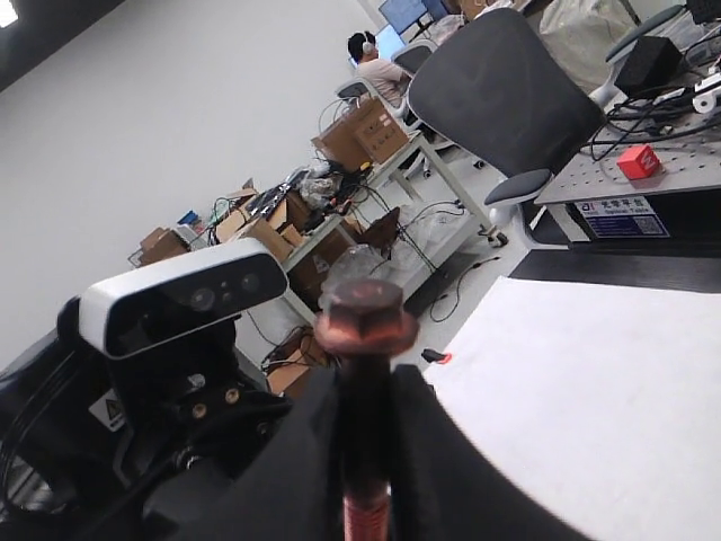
- hey which is further back, the point at (486, 40) or the point at (121, 211)
- The point at (121, 211).
- Distance of the point at (220, 467) from the lens? (Unit: metres) A rough figure will do.
- 0.23 meters.
- how far the point at (121, 349) from the point at (625, 73)
(Unit: metres) A rough figure will do.
- 0.87 meters.
- Looking at this photo, what's the depth of the point at (599, 30)? (Unit: metres) A rough figure will do.
- 3.16 meters.
- How far is the point at (121, 349) from where the picture was taken? (Unit: metres) A rough figure will do.
- 0.20 meters.
